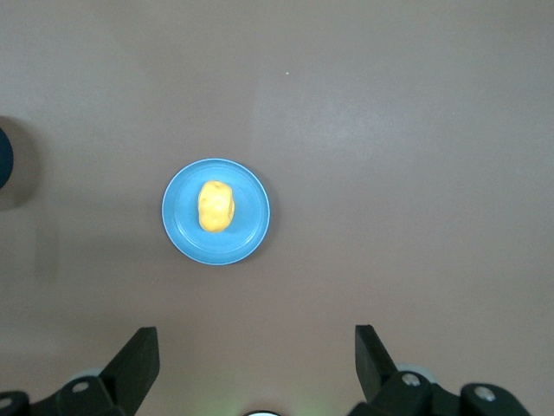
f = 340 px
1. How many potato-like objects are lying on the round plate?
There is one potato-like object on the plate.
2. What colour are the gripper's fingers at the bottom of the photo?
Black
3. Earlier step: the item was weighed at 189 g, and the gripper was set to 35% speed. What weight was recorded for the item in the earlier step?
189 g
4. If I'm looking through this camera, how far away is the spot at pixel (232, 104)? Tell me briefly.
Its depth is about 60.9 cm.
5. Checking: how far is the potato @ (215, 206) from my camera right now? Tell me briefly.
I'd say 58.2 cm.
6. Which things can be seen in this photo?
A plate, a yellow potato-like object, gripper fingers, a dark blue object at the left edge, and a partly visible round object at the bottom edge
